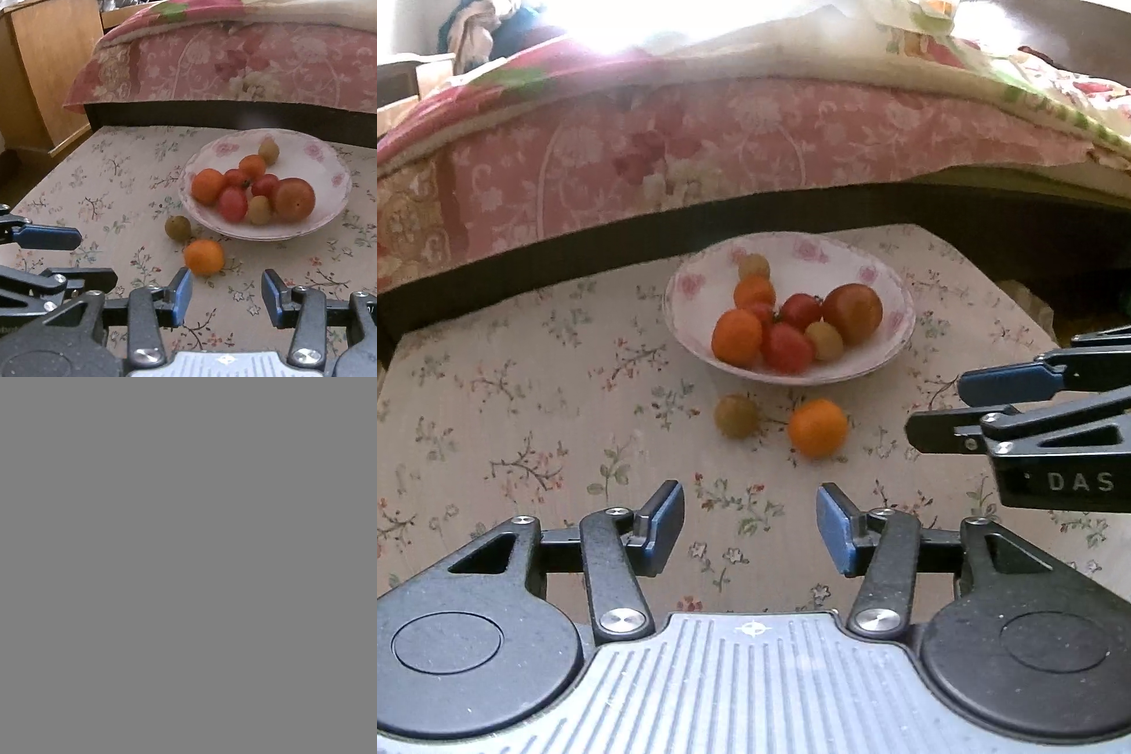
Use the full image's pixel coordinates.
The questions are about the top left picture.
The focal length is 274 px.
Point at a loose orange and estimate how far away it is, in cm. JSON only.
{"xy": [204, 257], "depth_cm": 22.6}
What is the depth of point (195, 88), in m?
0.39
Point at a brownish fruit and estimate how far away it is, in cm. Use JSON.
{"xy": [178, 227], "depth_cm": 26.2}
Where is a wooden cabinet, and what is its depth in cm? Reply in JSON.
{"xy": [40, 67], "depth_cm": 60.8}
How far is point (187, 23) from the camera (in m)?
0.34
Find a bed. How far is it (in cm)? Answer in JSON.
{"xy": [297, 67], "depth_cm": 32.2}
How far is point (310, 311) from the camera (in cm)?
8.0
